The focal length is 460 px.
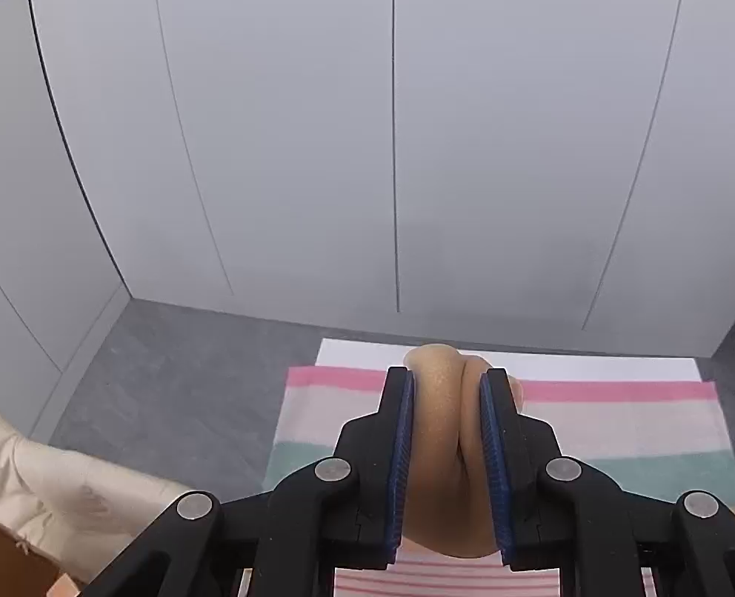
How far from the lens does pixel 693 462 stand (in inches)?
16.94

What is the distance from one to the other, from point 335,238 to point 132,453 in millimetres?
743

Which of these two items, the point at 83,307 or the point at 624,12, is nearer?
the point at 624,12

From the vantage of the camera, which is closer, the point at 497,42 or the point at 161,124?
the point at 497,42

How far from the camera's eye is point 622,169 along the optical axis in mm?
725

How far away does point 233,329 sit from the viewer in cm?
125.9

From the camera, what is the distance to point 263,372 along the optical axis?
45.38 inches

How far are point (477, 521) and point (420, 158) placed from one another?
2.559 feet

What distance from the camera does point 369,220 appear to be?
0.946 m

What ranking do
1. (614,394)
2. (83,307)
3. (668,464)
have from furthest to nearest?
(83,307) > (614,394) > (668,464)

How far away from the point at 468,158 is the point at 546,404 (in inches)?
18.70

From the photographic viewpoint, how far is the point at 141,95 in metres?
0.833

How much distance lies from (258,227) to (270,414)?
0.443 meters

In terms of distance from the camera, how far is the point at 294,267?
1.100 m

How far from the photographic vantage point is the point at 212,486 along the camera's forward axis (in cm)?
93.8

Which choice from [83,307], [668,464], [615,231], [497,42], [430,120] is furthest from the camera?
[83,307]

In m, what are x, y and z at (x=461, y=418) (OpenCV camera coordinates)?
(0.023, 0.031, 0.112)

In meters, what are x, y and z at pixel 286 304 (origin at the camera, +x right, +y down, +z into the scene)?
(-0.217, 0.016, 1.204)

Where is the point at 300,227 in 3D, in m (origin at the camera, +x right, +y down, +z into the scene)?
(-0.151, -0.157, 1.001)

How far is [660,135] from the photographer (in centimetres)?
65.2

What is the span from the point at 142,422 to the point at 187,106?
770 millimetres

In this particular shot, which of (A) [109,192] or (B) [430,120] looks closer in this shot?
(B) [430,120]

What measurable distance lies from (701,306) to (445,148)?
75.0 cm
